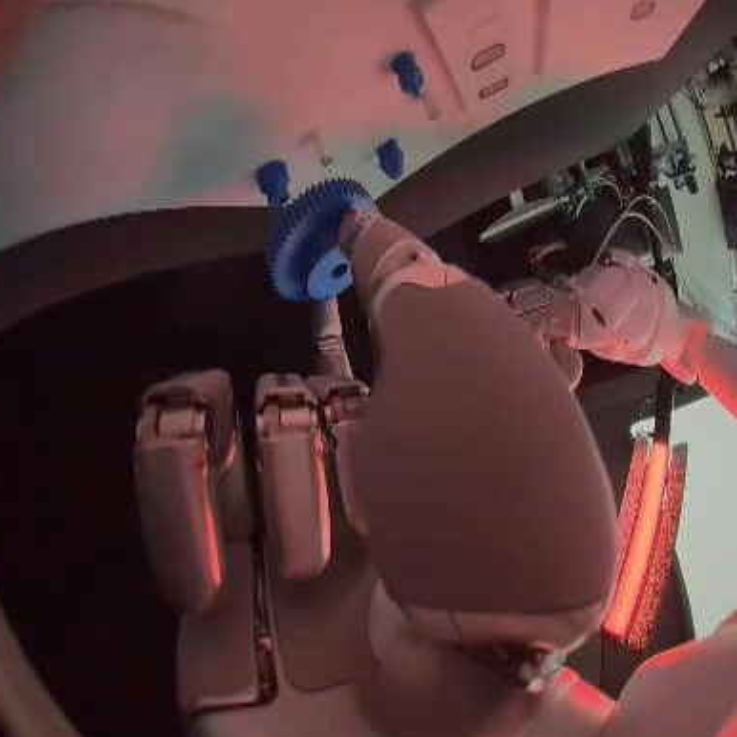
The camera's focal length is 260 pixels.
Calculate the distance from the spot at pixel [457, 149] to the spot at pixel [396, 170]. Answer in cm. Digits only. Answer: 10.4
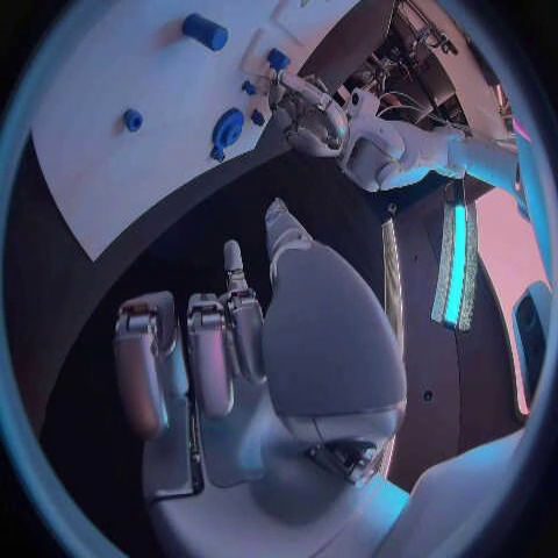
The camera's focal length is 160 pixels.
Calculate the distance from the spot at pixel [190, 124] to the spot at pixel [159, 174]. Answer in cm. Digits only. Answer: 6.5
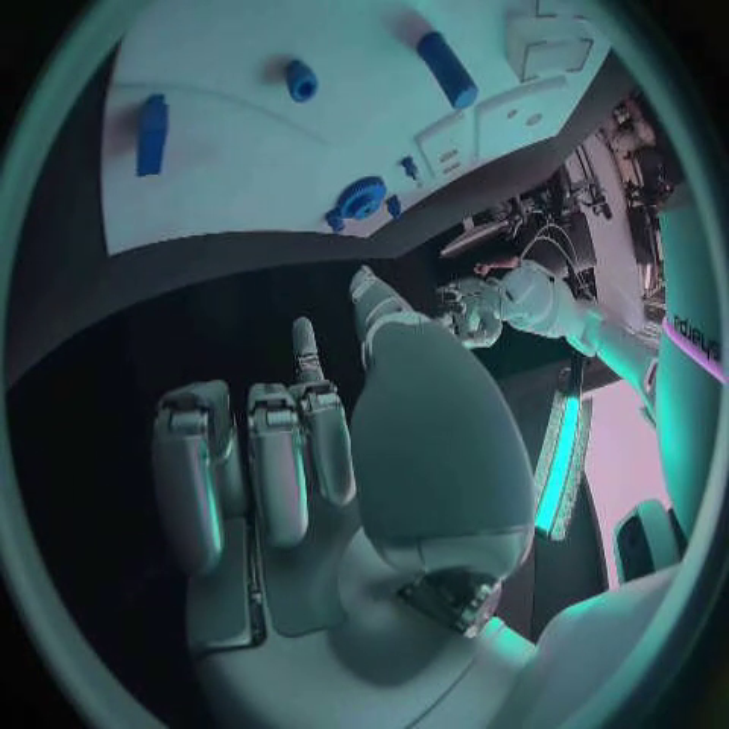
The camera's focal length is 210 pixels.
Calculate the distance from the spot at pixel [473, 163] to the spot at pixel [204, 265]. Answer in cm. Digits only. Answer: 37.2
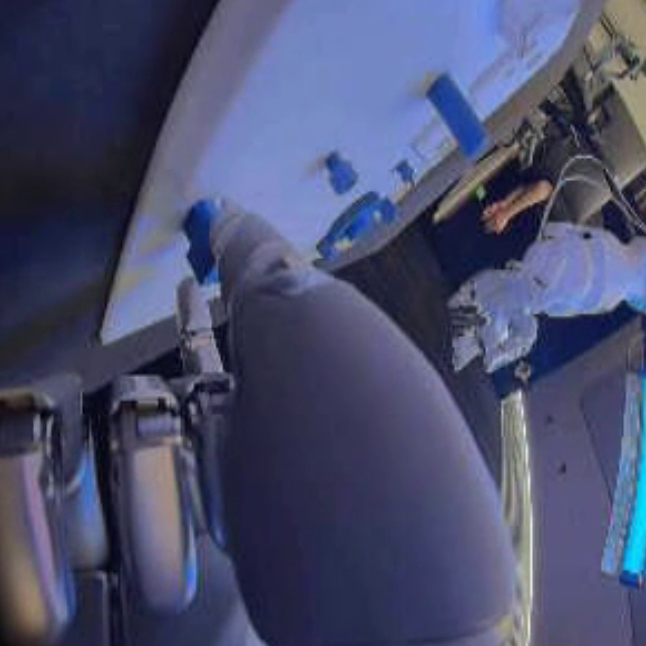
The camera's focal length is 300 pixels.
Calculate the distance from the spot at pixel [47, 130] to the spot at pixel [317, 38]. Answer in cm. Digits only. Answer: 7.8
